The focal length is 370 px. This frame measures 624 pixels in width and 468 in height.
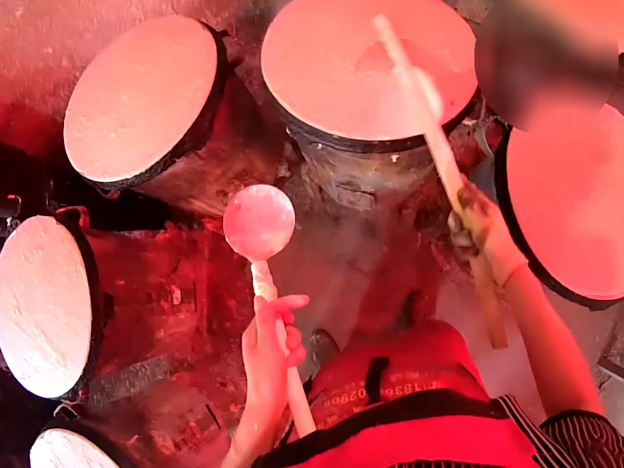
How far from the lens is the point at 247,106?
0.79 m

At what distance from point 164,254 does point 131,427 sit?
0.46 metres

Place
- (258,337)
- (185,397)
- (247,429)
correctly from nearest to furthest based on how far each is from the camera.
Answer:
1. (247,429)
2. (258,337)
3. (185,397)

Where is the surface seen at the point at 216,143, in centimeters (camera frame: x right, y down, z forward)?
(-19.0, -18.4, 70.7)

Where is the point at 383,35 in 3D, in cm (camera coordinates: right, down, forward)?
(11.8, -34.7, 56.4)

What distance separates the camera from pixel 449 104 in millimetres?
539

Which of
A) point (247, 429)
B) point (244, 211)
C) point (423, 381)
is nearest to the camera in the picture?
point (247, 429)

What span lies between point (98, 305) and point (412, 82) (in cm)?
67.2

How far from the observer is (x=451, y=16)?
1.822 feet

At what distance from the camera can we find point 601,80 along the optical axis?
0.68 metres

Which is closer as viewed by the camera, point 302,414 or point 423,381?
point 302,414

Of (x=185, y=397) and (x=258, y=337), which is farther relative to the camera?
(x=185, y=397)

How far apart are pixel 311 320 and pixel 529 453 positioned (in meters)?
1.26

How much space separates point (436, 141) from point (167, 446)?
85.7 centimetres

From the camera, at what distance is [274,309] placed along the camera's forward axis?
0.41 meters

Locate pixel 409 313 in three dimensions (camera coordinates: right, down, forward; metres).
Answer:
(0.349, 0.281, 1.260)

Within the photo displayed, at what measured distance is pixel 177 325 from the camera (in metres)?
0.94

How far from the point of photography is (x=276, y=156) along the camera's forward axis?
104.7cm

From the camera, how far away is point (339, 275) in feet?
4.59

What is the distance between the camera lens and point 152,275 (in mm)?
839

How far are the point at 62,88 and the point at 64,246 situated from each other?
823 millimetres

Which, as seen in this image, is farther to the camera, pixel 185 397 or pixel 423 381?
pixel 185 397

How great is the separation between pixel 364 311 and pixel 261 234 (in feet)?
3.14
